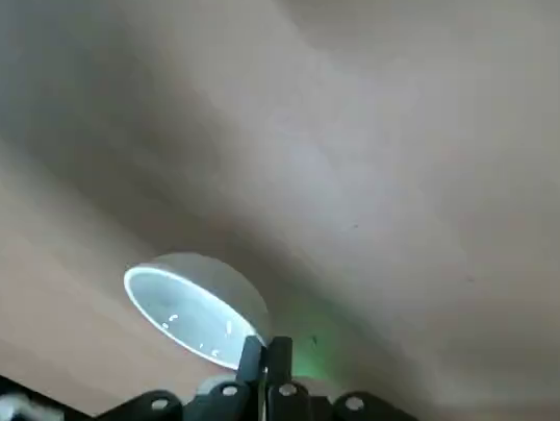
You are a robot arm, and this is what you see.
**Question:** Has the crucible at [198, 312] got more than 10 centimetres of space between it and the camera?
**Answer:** yes

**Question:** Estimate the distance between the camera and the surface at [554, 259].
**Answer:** 27.4 centimetres

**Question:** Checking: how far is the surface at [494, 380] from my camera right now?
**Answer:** 41.3 centimetres

